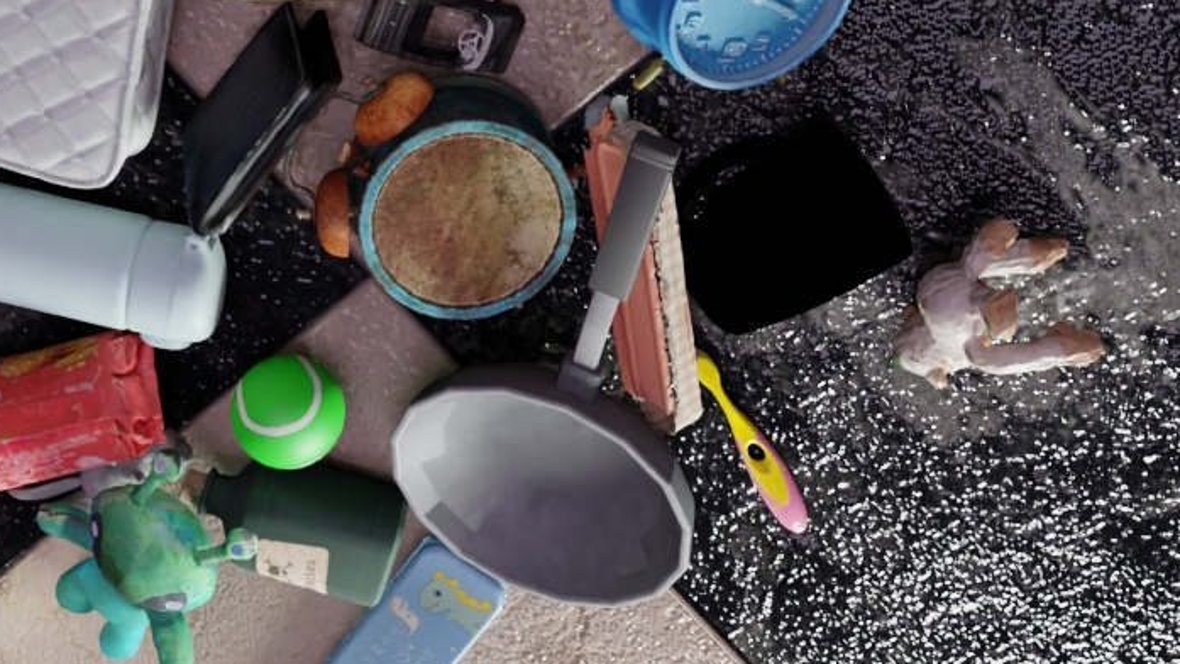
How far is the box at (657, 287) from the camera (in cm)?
82.8
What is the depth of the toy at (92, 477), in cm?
94.2
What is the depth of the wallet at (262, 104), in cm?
81.5
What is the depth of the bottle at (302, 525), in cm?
92.0
